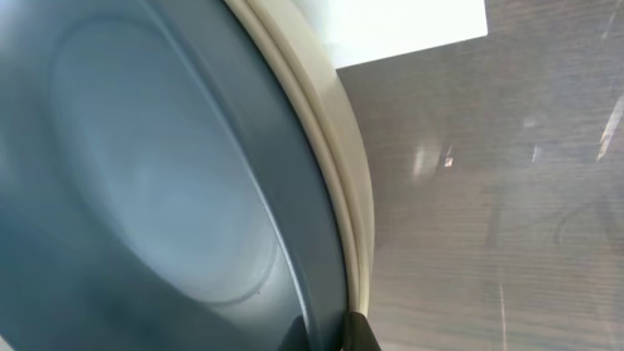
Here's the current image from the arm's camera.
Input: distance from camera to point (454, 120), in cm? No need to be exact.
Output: 13 cm
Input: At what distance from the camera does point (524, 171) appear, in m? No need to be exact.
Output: 0.13 m
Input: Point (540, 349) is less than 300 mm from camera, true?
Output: yes
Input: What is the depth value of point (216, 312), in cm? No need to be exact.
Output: 17 cm
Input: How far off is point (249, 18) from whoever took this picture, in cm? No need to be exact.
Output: 8 cm
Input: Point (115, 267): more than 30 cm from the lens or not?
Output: no
